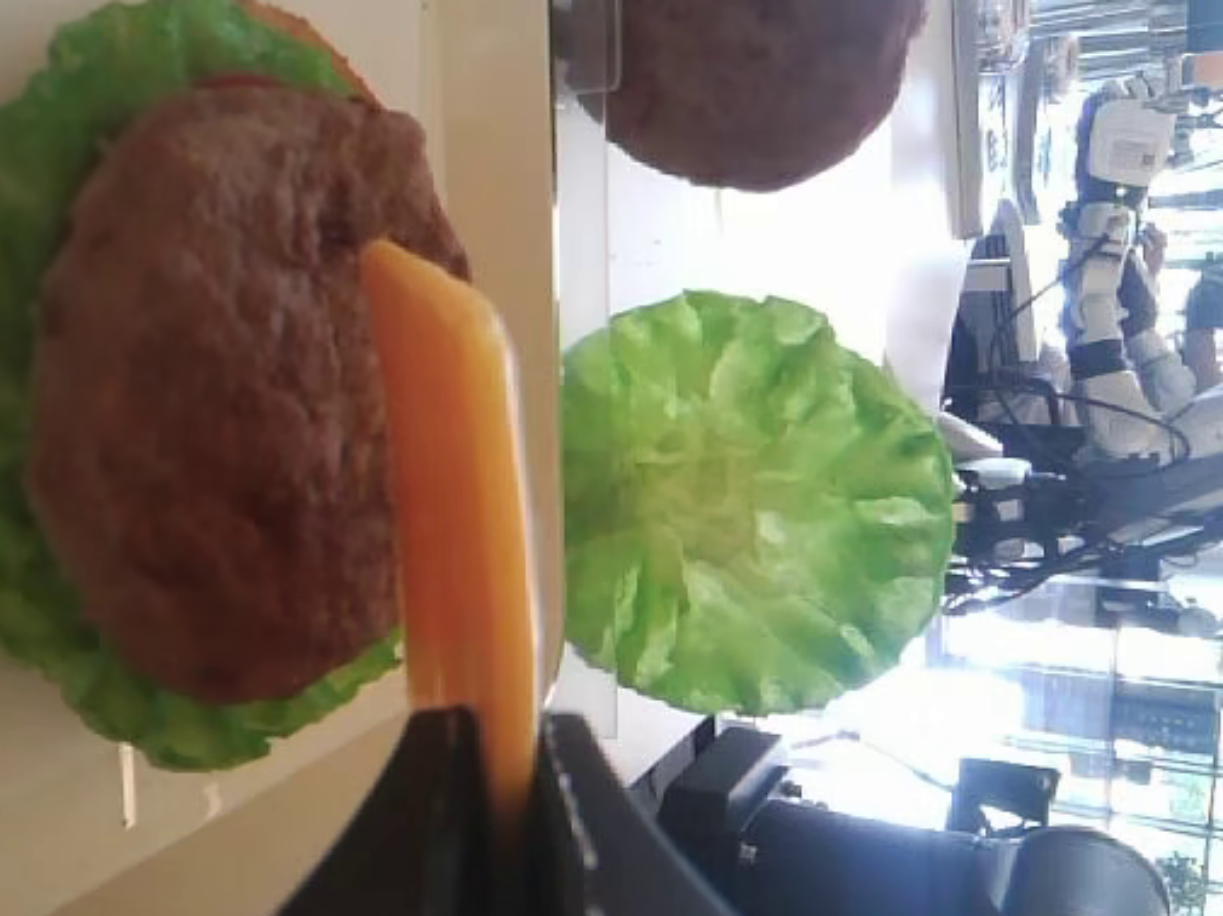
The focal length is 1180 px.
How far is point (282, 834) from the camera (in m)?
0.228
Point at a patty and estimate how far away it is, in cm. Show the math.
Pixel: (209, 466)
Opposite edges: (172, 690), (293, 91)
Size in the image = √((293 - 172)² + (690 - 91)²) = 611 px
Actual size ≈ 8.4 cm
Distance = focal length · actual size / size in the image = 1180 · 8.4 / 611 = 16.2 cm
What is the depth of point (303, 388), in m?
0.171
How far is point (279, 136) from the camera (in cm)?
16.1
